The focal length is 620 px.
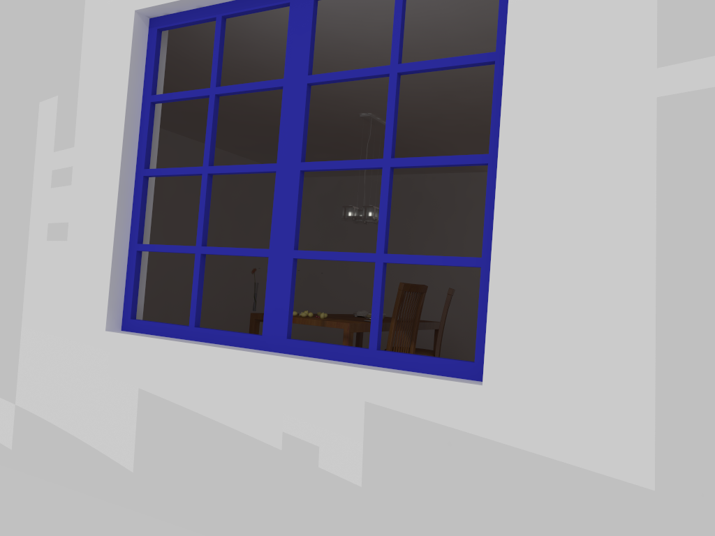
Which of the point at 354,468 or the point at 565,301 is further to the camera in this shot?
the point at 354,468

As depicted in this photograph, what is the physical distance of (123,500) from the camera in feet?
8.46

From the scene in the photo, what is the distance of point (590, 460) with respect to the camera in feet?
5.61

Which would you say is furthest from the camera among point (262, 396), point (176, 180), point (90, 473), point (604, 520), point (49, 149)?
point (176, 180)

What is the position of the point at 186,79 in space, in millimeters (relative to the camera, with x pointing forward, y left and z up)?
(4781, 1318, 1453)

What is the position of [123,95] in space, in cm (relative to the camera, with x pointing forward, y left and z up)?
(276, 104, 77)

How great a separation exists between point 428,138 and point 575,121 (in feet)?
14.0

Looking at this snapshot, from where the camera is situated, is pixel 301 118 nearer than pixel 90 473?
Yes

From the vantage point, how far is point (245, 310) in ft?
25.3

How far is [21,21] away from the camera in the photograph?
125 inches

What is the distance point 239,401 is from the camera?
232 cm

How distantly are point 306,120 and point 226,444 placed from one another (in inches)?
50.0

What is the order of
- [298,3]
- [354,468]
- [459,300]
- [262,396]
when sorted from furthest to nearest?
[459,300], [298,3], [262,396], [354,468]

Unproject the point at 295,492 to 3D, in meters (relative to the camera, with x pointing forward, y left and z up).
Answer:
(2.17, 0.22, -0.79)

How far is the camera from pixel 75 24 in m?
2.96

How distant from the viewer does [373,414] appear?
204cm

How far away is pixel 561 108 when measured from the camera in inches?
71.5

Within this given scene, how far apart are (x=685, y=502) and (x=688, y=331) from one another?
17.3 inches

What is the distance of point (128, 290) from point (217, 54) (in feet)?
3.63

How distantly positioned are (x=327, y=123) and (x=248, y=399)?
3871 millimetres

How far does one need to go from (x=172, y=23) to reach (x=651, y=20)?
198cm

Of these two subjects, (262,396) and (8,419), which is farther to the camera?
(8,419)

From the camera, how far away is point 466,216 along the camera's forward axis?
24.3ft
